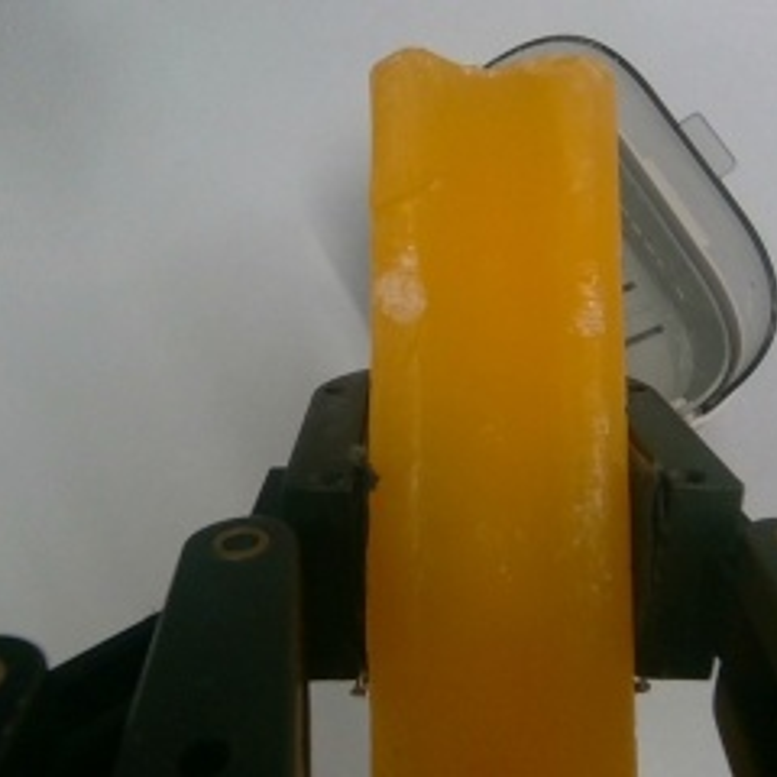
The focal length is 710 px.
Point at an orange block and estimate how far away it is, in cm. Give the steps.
Position in the image: (496, 422)
Edge pixels: (372, 415), (627, 410)
Span in the image = sqrt((627 - 372)^2 + (415 - 410)^2) = 255 px
True span ≈ 2.9 cm
Distance = focal length * true span / span in the image = 710 * 2.9 / 255 = 8.1 cm
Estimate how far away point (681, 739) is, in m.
0.21
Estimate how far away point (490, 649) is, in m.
0.08
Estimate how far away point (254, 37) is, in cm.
27.7
